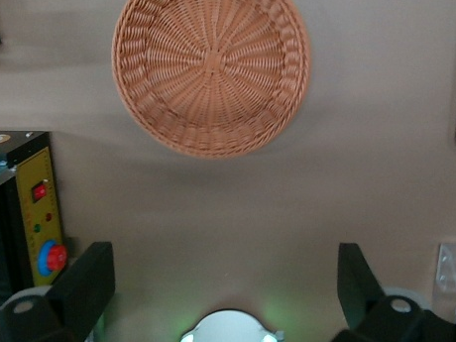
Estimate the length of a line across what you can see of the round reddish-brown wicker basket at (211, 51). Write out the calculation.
Actual size ≈ 28.7 cm
Opposite edges: (113, 57), (309, 57)
Size in the image = 309 − 113 = 196 px
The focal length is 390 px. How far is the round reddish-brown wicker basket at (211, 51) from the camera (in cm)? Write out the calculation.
Depth = focal length × actual size / size in the image = 390 × 28.7 / 196 = 57.1 cm
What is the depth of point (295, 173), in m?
0.669
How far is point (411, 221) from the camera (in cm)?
69.4
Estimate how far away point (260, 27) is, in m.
0.589
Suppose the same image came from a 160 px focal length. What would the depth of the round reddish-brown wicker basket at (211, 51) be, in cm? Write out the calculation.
Depth = focal length × actual size / size in the image = 160 × 28.7 / 196 = 23.4 cm
